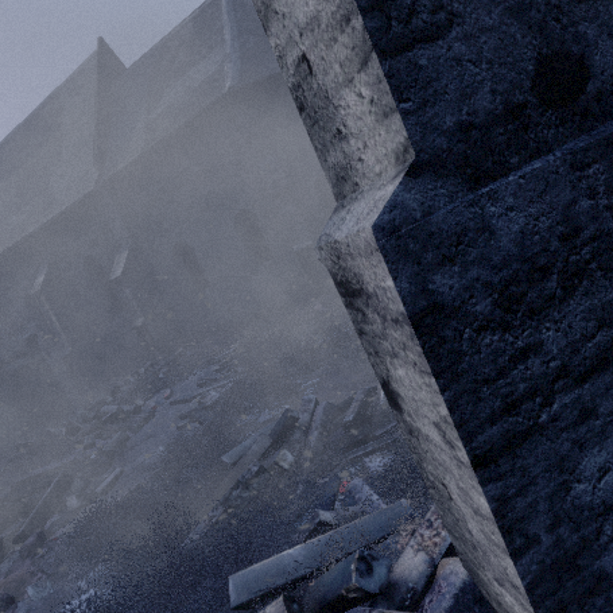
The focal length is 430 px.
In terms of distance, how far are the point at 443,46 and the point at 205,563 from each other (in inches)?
148

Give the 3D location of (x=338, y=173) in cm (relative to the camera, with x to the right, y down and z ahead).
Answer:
(12, -51, 172)

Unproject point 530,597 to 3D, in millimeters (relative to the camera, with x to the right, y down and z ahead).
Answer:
(754, 989, 1436)

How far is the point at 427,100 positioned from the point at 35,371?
15.1 metres

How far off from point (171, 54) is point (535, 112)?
18.7 metres

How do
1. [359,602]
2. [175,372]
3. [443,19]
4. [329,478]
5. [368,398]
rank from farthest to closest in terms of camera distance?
[175,372] > [368,398] > [329,478] > [359,602] > [443,19]

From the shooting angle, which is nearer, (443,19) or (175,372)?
(443,19)

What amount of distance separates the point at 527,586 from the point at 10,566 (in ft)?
20.6

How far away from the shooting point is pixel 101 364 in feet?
59.1

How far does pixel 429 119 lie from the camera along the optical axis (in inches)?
51.1

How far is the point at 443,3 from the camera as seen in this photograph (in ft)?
4.28

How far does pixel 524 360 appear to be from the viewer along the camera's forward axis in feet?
4.60

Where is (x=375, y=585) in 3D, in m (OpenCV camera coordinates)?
(0.34, 1.40, 2.07)

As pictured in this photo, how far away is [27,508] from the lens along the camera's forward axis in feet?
20.0

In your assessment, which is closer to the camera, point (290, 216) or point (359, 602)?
point (359, 602)

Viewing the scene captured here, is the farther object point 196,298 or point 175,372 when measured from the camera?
point 196,298

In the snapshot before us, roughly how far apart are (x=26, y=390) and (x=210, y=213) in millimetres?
8250

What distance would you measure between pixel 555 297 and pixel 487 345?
29cm

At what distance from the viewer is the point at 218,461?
5.19 m

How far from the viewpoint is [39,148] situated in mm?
19248

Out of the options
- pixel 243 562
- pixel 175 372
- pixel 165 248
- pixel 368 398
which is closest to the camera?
pixel 243 562

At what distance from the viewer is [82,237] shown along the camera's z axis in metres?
16.8

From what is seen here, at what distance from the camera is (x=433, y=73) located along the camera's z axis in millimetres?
1299
